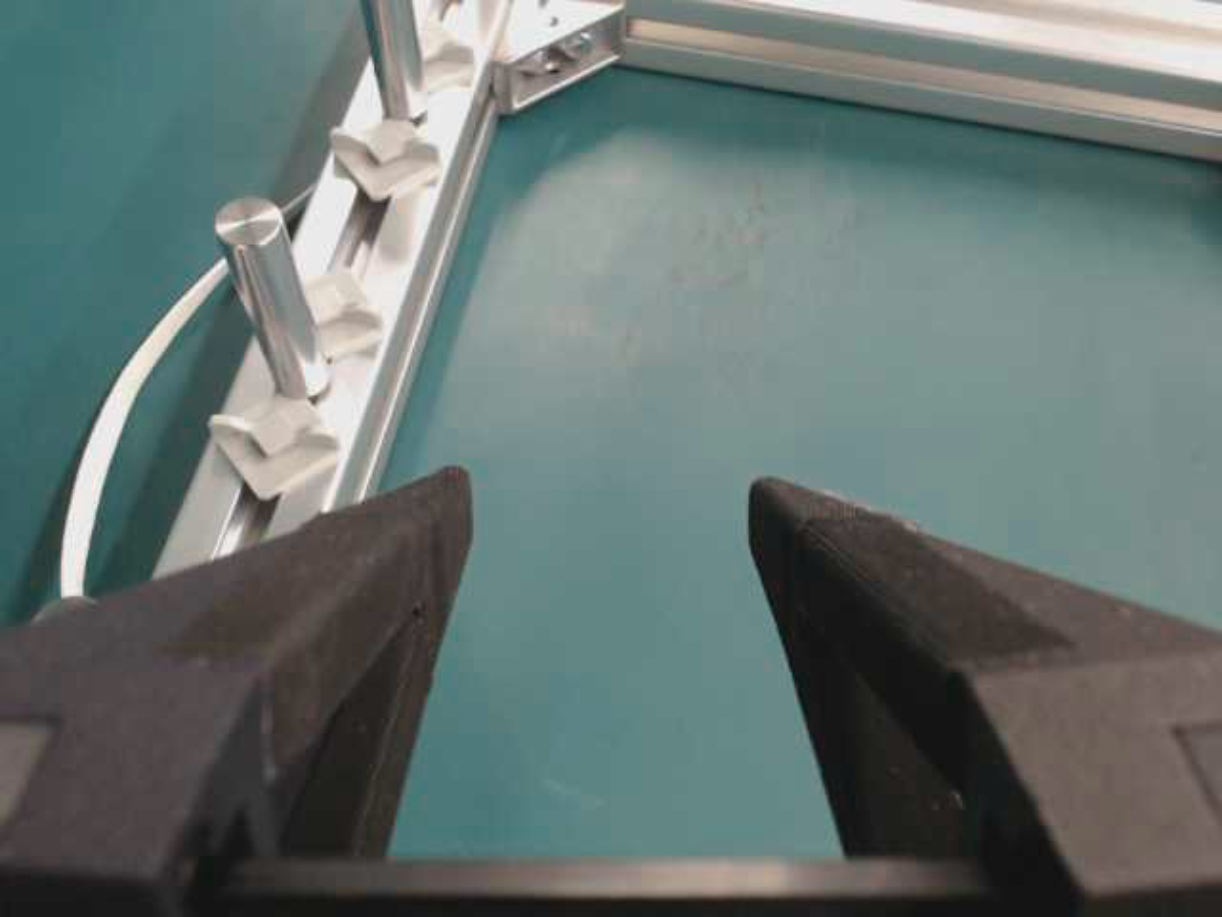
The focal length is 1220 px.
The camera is 254 millimeters above the tabletop.
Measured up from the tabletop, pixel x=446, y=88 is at 31 millimeters.
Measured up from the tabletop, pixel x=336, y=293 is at 35 millimeters.
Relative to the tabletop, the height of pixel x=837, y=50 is 15 millimeters.
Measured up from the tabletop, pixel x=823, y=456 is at 0 millimeters.
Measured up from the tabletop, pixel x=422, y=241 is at 30 millimeters.
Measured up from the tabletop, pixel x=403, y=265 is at 31 millimeters.
